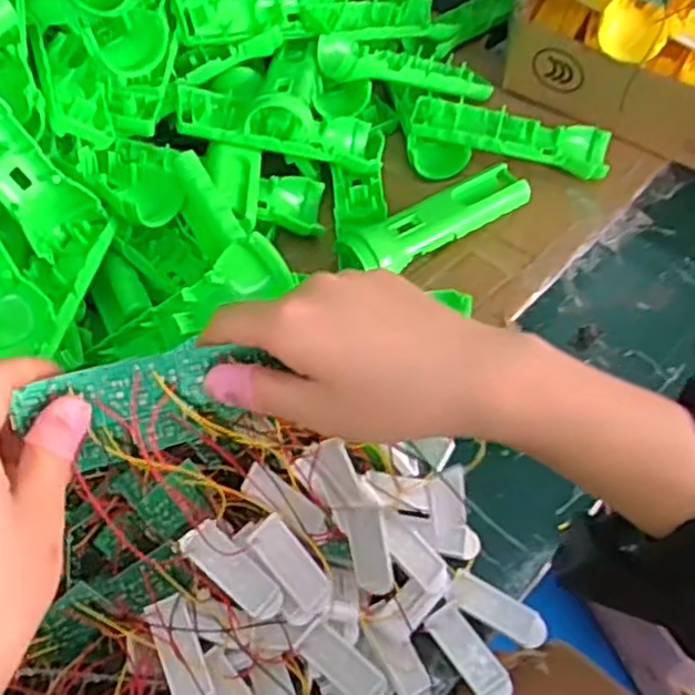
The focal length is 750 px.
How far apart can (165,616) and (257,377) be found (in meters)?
0.149

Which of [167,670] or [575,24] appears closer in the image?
[167,670]

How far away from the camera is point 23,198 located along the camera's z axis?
0.468 meters

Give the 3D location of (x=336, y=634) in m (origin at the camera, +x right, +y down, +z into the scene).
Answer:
(-0.006, 0.150, 0.393)

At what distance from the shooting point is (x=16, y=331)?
435 mm

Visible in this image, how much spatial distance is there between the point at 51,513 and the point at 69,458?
0.091 feet

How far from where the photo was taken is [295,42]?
0.657 m

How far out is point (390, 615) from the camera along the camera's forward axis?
0.419 meters

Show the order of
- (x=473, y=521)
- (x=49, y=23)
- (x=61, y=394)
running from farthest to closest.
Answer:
(x=49, y=23)
(x=473, y=521)
(x=61, y=394)

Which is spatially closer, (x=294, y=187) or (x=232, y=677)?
(x=232, y=677)

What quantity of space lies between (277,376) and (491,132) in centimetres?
40.8

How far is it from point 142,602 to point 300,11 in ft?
1.651

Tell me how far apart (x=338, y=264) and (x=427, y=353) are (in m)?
0.301

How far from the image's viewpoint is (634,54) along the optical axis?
59.4cm

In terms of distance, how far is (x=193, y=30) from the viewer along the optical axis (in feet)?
1.938

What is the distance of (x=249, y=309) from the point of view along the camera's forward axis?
303 millimetres

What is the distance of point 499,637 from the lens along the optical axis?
430 millimetres

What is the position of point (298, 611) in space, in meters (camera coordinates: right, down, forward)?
(-0.025, 0.136, 0.386)

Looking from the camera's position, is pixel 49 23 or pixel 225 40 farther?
pixel 225 40

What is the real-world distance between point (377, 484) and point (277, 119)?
0.308 meters

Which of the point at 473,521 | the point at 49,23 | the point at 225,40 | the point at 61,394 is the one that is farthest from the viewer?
the point at 225,40

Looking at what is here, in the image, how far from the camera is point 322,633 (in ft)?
1.283

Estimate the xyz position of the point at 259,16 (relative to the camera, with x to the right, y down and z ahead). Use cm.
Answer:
(-7.3, -27.8, 63.0)
